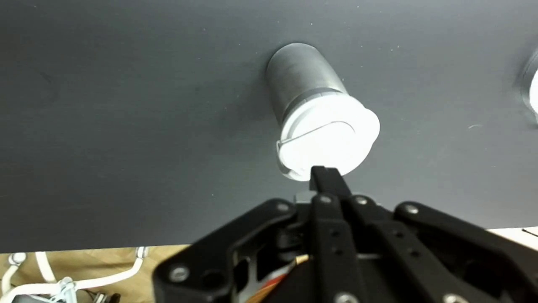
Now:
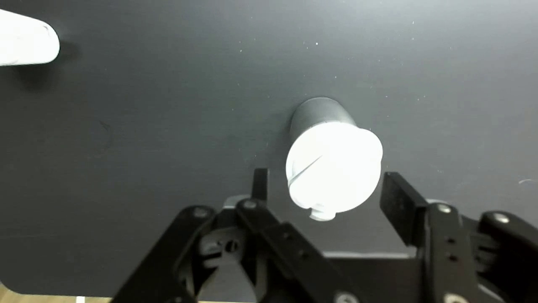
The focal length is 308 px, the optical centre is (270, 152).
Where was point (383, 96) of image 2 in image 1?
[360, 45]
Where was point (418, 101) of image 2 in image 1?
[392, 51]
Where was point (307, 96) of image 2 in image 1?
[284, 41]
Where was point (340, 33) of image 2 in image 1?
out of view
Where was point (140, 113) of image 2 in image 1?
[87, 60]
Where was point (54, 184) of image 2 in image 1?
out of view
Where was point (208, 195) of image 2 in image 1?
[176, 149]
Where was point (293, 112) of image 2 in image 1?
[268, 60]
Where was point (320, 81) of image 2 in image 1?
[296, 26]
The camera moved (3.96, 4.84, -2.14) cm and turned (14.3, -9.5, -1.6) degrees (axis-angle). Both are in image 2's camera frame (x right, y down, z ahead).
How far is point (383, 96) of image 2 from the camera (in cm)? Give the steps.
Match in image 1: (360, 45)
Lens distortion: small
Corrected for the turn = (360, 45) rotated by (-14.3, 9.5, 1.6) degrees = (414, 125)
Parallax in x = 414 - 383 = 31 px
Pixels from centre = 414 - 270 = 144 px
Depth = (focal length · move right - pixels from centre · move ahead) / parallax = (308 · 3.96 - 144 · (-2.14)) / 31 = (1219.68 - (-308.16)) / 31 = 1527.84 / 31 = 49.3 cm
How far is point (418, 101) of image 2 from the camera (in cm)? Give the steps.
Match in image 1: (392, 51)
Lens distortion: small
Corrected for the turn = (392, 51) rotated by (-14.3, 9.5, 1.6) degrees = (450, 131)
Parallax in x = 450 - 418 = 32 px
Pixels from centre = 450 - 270 = 180 px
Depth = (focal length · move right - pixels from centre · move ahead) / parallax = (308 · 3.96 - 180 · (-2.14)) / 32 = (1219.68 - (-385.2)) / 32 = 1604.88 / 32 = 50.2 cm
